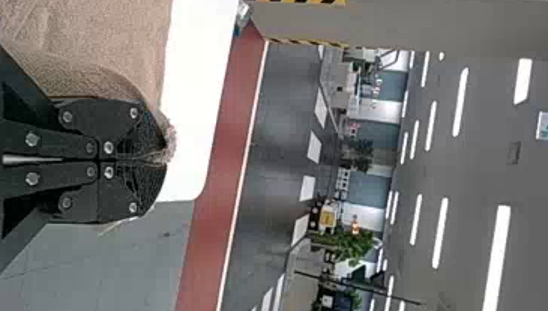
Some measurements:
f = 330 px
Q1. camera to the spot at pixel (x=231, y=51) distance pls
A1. 2501 millimeters

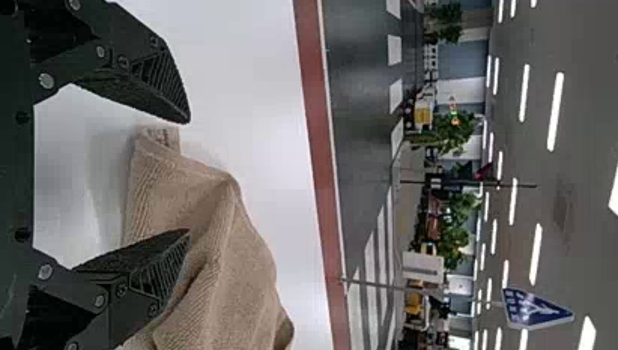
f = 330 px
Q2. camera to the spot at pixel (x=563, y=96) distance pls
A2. 4992 millimeters

